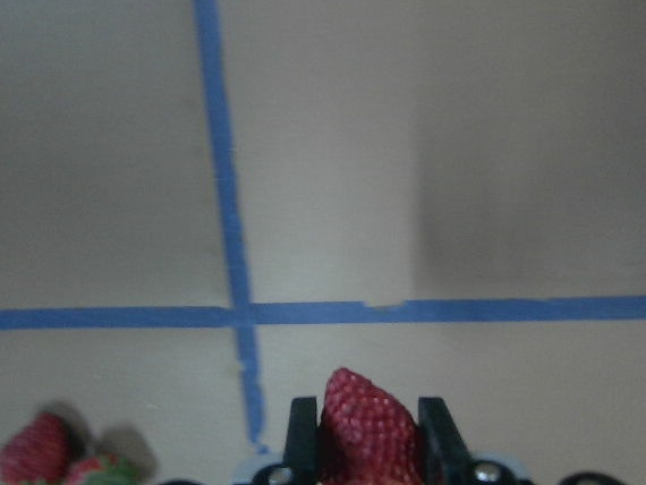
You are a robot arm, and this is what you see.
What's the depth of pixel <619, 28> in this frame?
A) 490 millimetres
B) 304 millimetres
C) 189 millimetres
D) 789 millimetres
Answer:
C)
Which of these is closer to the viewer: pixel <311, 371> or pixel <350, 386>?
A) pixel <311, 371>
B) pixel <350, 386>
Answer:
B)
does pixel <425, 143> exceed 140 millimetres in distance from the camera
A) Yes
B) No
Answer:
A)
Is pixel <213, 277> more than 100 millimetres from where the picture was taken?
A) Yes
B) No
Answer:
A)
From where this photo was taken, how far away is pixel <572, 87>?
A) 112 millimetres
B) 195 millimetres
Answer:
B)
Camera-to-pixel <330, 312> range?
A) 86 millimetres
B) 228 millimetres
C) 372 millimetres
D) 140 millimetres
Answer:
B)
